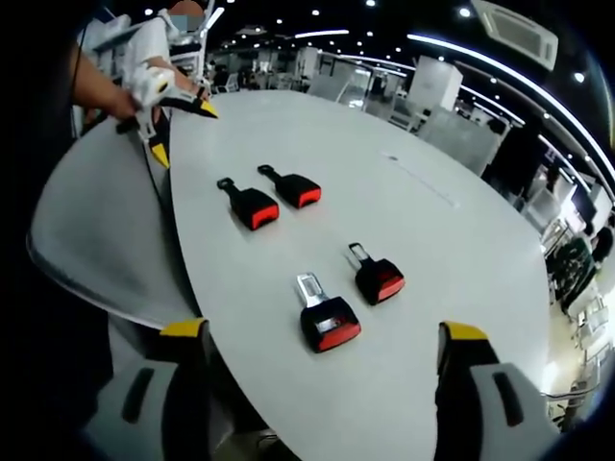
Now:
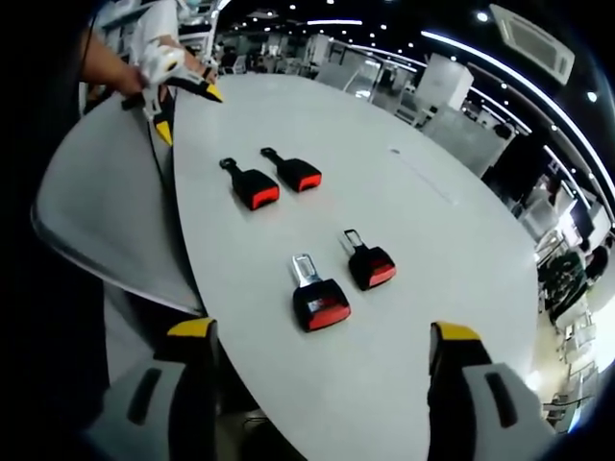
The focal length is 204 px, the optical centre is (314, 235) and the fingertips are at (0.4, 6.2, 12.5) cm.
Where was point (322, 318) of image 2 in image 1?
[332, 337]
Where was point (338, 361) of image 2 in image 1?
[351, 380]
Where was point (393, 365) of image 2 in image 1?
[407, 378]
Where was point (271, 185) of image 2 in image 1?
[270, 204]
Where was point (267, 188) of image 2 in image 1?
[266, 207]
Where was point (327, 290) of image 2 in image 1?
[335, 308]
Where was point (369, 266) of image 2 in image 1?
[377, 280]
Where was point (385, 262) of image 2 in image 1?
[394, 274]
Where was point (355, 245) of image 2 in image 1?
[360, 259]
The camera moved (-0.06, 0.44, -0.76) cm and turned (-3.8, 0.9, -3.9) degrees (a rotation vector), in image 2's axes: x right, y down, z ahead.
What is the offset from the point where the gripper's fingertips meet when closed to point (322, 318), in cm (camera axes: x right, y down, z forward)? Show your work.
In image 1: (332, 337)
Lens distortion: small
Corrected for the turn = (332, 337) rotated by (3.8, -0.9, 3.9) degrees = (322, 321)
Disparity in y = 321 - 318 = 3 px, too small to triangulate
Depth ≈ 19.1 cm
Right of the camera ≈ 0.8 cm
Down from the camera ≈ 8.2 cm
From the fingertips = (right, down, depth) - fingertips = (0.8, 8.2, 19.1) - (0.4, 6.2, 12.5) = (0.4, 2.0, 6.6) cm
Between the fingers? no
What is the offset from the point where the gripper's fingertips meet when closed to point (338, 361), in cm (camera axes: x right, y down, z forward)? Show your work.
In image 1: (351, 380)
Lens distortion: too large to triangulate
Depth ≈ 18.0 cm
Right of the camera ≈ 2.5 cm
Down from the camera ≈ 13.0 cm
From the fingertips = (right, down, depth) - fingertips = (2.5, 13.0, 18.0) - (0.4, 6.2, 12.5) = (2.1, 6.8, 5.5) cm
Between the fingers? no
